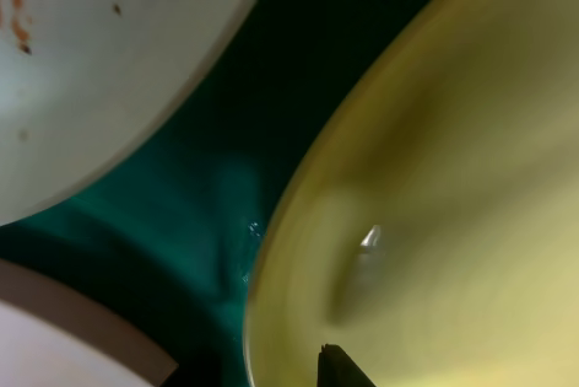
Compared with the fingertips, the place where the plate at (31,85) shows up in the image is higher.
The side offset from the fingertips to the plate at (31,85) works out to 4.1cm to the left.
